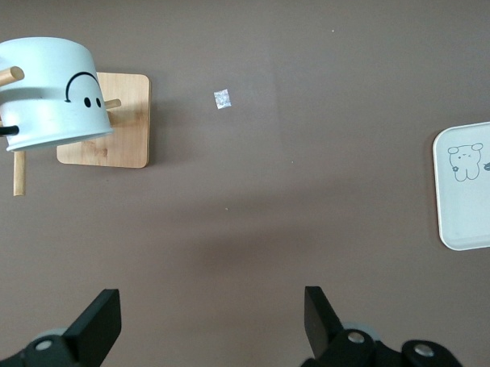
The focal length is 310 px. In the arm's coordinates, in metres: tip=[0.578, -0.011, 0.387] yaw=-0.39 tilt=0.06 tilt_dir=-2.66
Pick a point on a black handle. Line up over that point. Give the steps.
Black handle: pixel (8, 131)
Going straight down, the gripper lands at: (237, 182)
Gap right in the picture ≈ -0.181 m
Gap up in the picture ≈ 0.090 m
Picture right, in the arm's axes = (cos(yaw), sin(yaw)) = (cos(-0.39), sin(-0.39)) = (0.925, -0.380)
Picture up, in the arm's axes = (-sin(yaw), cos(yaw)) = (0.380, 0.925)
Move = gap right * picture right + gap up * picture up = -0.181 * (0.925, -0.380) + 0.090 * (0.380, 0.925) = (-0.133, 0.152) m
New position = tip + move = (0.578, -0.011) + (-0.133, 0.152) = (0.445, 0.141) m
Length of the move = sqrt((-0.133)^2 + 0.152^2) = 0.202 m
Lined up before the move (within 0.02 m)? 0.202 >= 0.02, so no
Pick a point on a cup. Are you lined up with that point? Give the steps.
Cup: pixel (52, 108)
Going straight down, the gripper lands at: (237, 182)
Gap right in the picture ≈ -0.147 m
Gap up in the picture ≈ 0.108 m
Picture right, in the arm's axes = (cos(yaw), sin(yaw)) = (cos(-0.39), sin(-0.39)) = (0.925, -0.380)
Picture up, in the arm's axes = (-sin(yaw), cos(yaw)) = (0.380, 0.925)
Move = gap right * picture right + gap up * picture up = -0.147 * (0.925, -0.380) + 0.108 * (0.380, 0.925) = (-0.095, 0.156) m
New position = tip + move = (0.578, -0.011) + (-0.095, 0.156) = (0.483, 0.145) m
Length of the move = sqrt((-0.095)^2 + 0.156^2) = 0.183 m
Lined up (within 0.02 m)? 0.183 >= 0.02, so no
